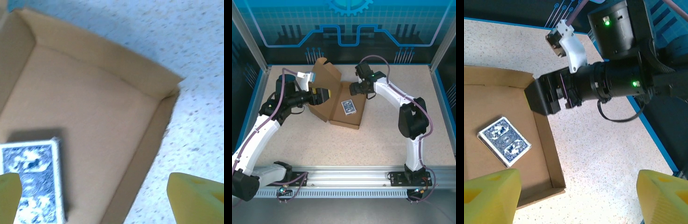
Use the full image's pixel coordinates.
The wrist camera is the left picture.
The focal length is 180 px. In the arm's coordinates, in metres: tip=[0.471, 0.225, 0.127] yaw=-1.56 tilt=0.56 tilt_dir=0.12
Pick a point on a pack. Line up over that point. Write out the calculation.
Pack: pixel (32, 179)
Where the gripper would land: (100, 154)
Gap right in the image ≈ -0.070 m
Gap up in the image ≈ -0.023 m
Image right, in the arm's axes = (cos(yaw), sin(yaw)) = (cos(-1.56), sin(-1.56)) = (0.011, -1.000)
Image up, in the arm's axes = (-sin(yaw), cos(yaw)) = (1.000, 0.011)
Move = gap right × image right + gap up × image up = -0.070 × (0.011, -1.000) + (-0.023) × (1.000, 0.011) = (-0.024, 0.070) m
Goal = tip + move = (0.471, 0.225) + (-0.024, 0.070) = (0.447, 0.295) m
Distance to move = √((-0.024)² + 0.070²) = 0.074 m
Already lined up (within 0.02 m)? 0.074 ≥ 0.02, so no
